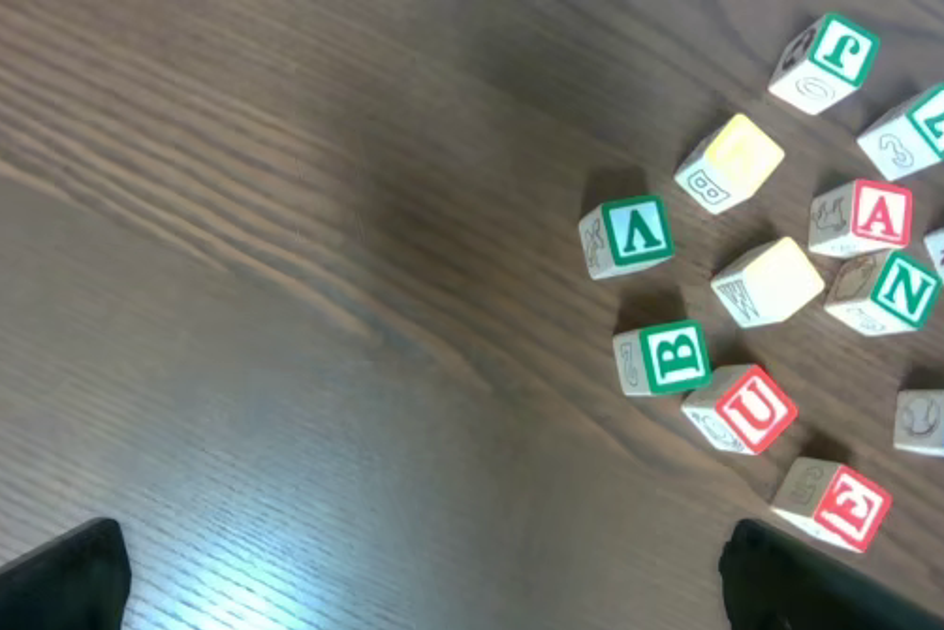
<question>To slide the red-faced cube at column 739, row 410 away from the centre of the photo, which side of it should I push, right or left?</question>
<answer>left</answer>
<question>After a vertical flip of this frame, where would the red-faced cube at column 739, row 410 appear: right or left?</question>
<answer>right</answer>
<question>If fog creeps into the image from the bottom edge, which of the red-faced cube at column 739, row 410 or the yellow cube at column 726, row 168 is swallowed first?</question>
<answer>the red-faced cube</answer>
